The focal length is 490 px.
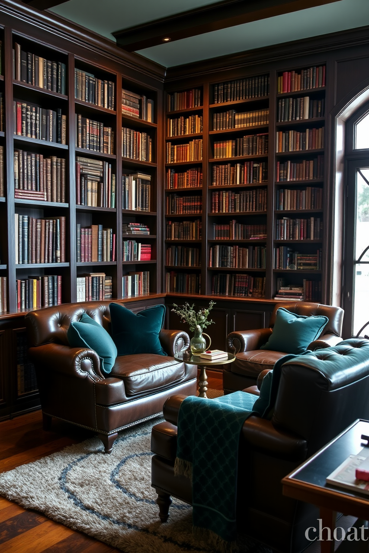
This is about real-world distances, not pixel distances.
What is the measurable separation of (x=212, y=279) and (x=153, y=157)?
1.58 m

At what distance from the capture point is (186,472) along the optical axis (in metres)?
2.25

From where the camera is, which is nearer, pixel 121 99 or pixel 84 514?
pixel 84 514

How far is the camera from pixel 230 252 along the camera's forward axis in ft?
17.6

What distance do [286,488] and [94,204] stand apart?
3.78m

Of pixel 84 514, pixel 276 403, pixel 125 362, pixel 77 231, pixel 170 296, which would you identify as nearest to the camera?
pixel 276 403

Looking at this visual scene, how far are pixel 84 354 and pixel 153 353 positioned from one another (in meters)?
0.84

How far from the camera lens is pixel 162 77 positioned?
5586 mm

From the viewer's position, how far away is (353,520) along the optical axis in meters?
2.46

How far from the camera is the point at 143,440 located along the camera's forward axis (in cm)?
352

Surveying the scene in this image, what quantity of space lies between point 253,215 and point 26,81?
105 inches

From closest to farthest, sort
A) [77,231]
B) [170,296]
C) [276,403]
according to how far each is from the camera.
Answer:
[276,403] < [77,231] < [170,296]

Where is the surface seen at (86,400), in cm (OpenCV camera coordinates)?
(-67, 85, 333)

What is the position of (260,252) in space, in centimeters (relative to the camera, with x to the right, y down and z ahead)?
(81, -25, 518)

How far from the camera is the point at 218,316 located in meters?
5.29

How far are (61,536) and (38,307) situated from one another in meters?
2.30

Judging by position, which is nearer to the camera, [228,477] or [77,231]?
[228,477]

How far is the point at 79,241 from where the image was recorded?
4688 millimetres

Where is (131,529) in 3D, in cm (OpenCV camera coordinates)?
(-26, 125, 239)

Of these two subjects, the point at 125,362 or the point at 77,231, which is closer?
the point at 125,362

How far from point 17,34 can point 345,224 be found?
11.3 feet

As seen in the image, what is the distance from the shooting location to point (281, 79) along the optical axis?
4898mm

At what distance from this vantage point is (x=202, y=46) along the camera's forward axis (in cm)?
489
